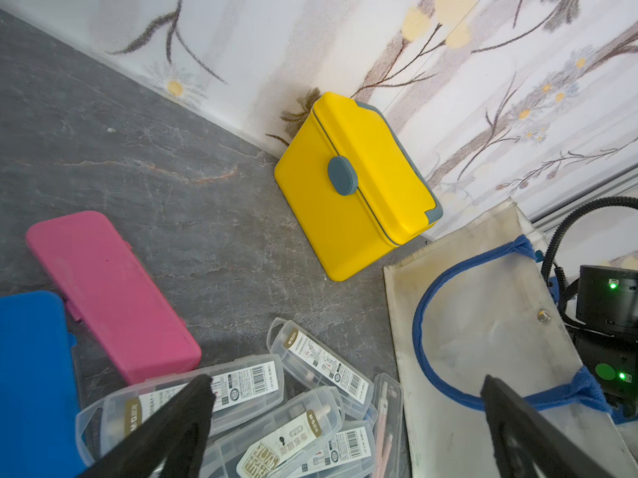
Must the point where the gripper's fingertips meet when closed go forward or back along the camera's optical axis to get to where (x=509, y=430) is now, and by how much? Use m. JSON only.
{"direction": "back", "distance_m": 0.024}

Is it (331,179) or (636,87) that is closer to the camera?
(331,179)

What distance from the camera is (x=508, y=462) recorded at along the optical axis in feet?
0.242

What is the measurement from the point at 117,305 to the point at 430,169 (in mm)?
544

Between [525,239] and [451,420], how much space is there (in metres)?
0.218

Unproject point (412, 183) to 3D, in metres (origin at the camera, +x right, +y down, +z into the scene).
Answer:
(0.133, -0.073, 0.364)

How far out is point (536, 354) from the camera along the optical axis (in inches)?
9.56

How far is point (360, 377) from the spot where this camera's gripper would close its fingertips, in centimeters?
23.5

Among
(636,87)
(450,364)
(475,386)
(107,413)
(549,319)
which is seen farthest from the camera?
(636,87)

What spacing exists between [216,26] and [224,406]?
15.86 inches

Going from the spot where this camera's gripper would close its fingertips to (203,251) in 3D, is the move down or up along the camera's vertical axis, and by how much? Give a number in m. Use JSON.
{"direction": "up", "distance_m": 0.037}

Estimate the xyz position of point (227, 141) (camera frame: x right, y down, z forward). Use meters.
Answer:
(-0.131, -0.134, 0.406)

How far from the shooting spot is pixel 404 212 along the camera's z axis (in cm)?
30.6

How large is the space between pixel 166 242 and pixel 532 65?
0.575 meters

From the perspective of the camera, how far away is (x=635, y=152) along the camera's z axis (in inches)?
20.89

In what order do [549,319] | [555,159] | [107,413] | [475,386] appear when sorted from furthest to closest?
[555,159] > [475,386] > [549,319] > [107,413]

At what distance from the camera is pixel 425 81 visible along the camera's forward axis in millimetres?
414

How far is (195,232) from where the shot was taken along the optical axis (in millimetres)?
312

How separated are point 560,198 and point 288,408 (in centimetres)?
81.5

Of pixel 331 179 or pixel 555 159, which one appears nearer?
pixel 331 179

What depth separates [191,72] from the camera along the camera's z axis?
1.286ft

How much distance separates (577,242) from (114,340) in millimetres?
916

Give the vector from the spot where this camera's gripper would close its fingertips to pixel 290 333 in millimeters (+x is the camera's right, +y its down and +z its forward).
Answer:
(-40, 47, 204)

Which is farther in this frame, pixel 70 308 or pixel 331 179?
pixel 331 179

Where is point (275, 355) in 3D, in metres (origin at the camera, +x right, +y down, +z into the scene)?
(-0.039, 0.103, 0.261)

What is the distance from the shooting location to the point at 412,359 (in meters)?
0.370

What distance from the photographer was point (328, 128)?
332 millimetres
